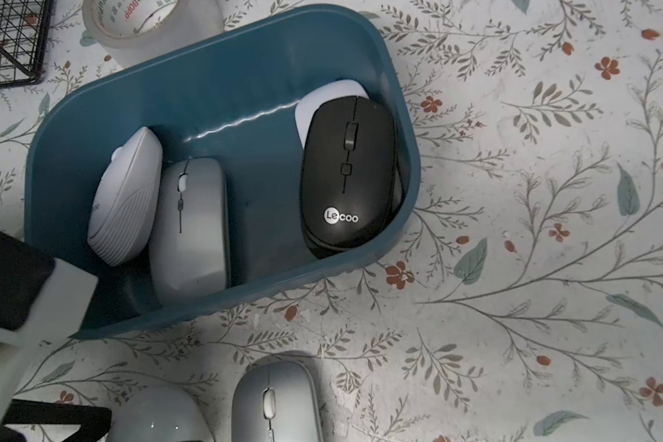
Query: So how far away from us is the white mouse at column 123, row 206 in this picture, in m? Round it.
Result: about 0.25 metres
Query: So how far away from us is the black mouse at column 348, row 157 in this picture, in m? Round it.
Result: about 0.23 metres
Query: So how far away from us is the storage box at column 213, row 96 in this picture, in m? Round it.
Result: about 0.28 metres
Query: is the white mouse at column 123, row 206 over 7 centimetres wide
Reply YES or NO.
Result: NO
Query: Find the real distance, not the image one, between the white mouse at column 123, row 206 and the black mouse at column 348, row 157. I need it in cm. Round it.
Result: about 15 centimetres
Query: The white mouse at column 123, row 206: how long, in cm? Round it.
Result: about 9 centimetres
